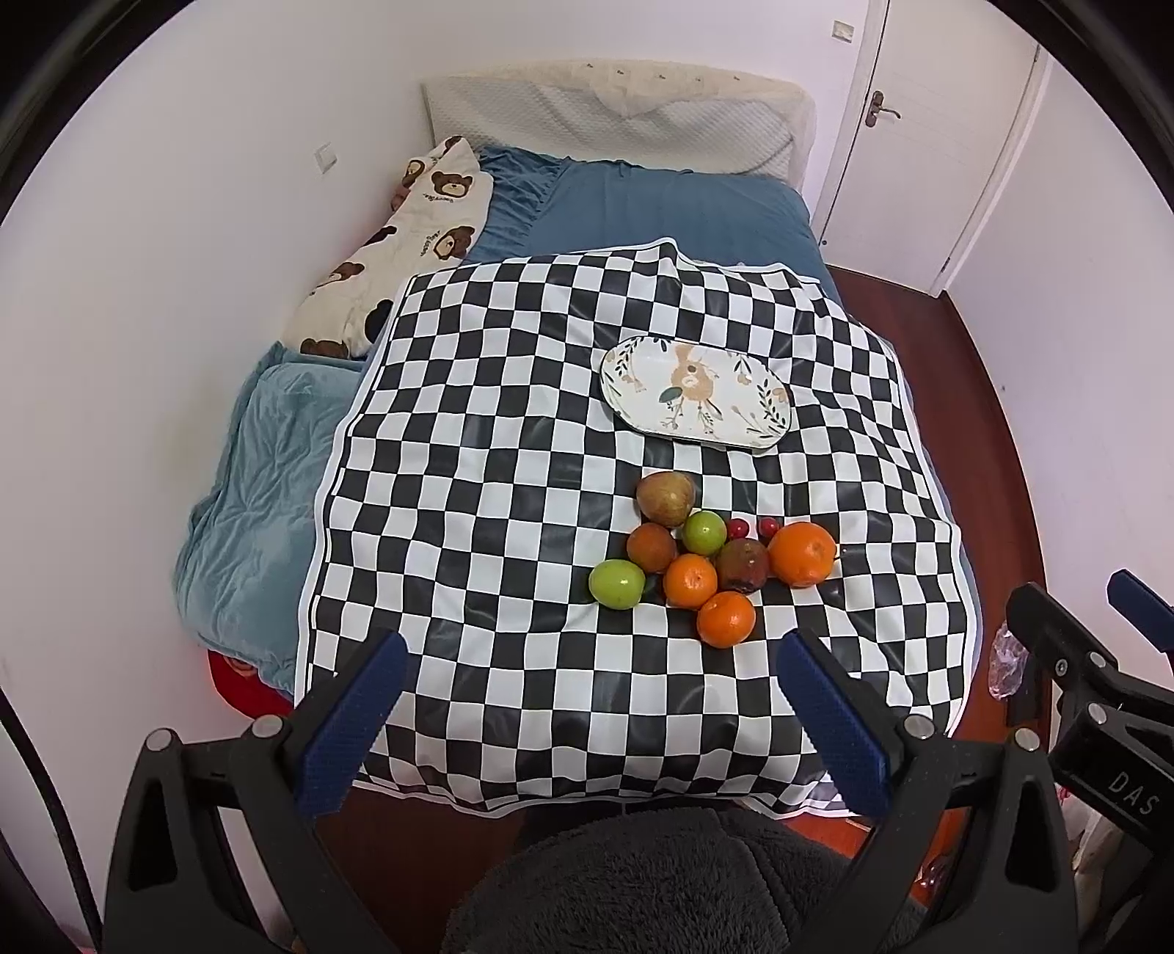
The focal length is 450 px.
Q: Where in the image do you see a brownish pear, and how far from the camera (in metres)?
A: column 664, row 498, 0.49 metres
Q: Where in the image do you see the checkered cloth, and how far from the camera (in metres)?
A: column 513, row 515, 0.50 metres
